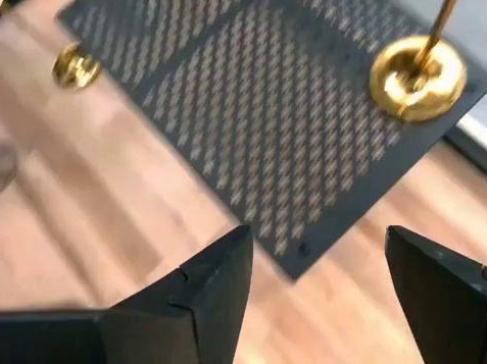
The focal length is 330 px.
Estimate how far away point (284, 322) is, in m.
0.345
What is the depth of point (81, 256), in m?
0.387
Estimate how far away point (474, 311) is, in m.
0.064
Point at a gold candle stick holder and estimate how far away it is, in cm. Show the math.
Pixel: (418, 73)
Endpoints: (406, 37), (457, 99)
Apparent size = √((457 − 406)² + (99 − 37)²) = 80 px
True size ≈ 5.8 cm
Depth = focal length × true size ÷ apparent size = 330 × 5.8 ÷ 80 = 23.9 cm
